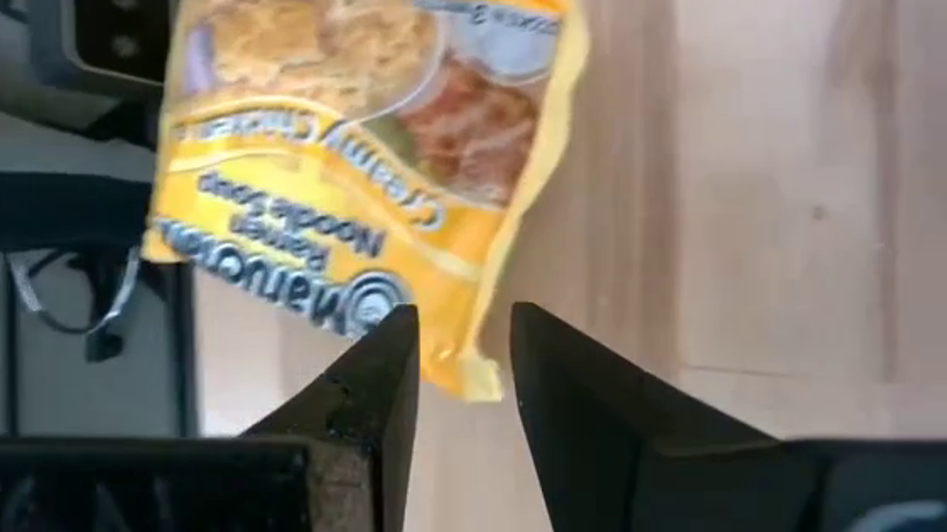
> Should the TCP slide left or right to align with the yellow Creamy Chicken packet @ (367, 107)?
left
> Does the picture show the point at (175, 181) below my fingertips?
no
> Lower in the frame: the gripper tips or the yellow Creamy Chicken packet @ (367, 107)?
the gripper tips
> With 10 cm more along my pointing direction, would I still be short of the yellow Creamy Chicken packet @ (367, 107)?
no
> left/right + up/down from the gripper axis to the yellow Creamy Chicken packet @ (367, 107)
2.3 cm to the left, 3.4 cm up
